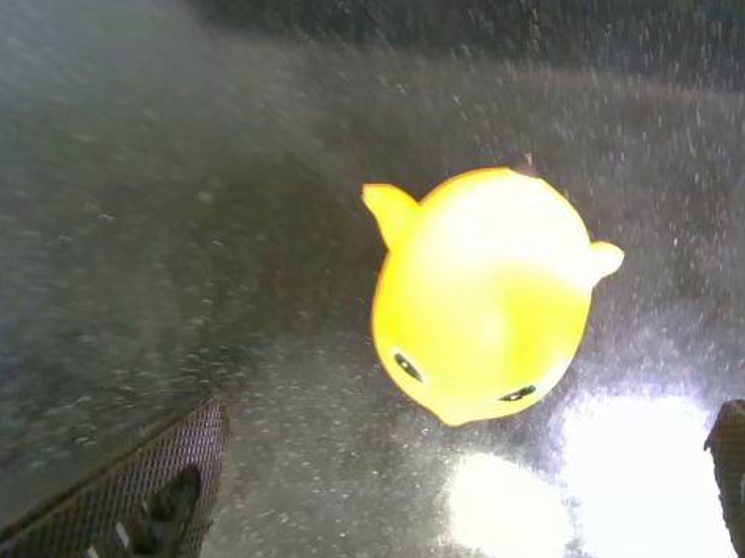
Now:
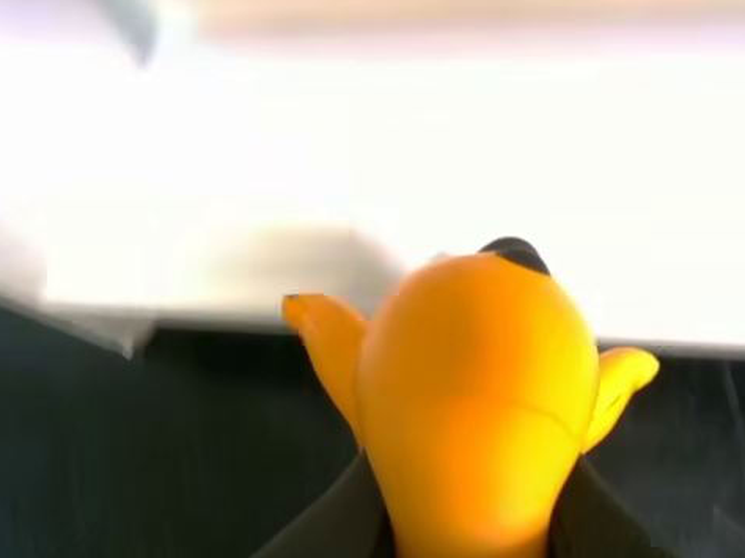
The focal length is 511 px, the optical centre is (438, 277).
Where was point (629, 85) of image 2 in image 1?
out of view
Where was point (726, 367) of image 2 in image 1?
out of view
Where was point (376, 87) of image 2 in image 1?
out of view
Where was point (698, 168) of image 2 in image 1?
out of view
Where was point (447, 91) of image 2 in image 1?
out of view
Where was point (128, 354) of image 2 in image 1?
out of view
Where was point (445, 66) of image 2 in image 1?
out of view
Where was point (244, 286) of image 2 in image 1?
out of view
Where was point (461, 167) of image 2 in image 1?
out of view
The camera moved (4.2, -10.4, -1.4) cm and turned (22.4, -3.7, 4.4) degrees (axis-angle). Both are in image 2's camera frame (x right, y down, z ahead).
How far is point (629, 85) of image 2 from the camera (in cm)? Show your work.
Same point in image 1: out of view, so can't triangulate
Depth by eye ≈ 28.2 cm
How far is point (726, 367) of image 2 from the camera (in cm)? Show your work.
Same point in image 1: out of view, so can't triangulate
Depth by eye ≈ 30.2 cm
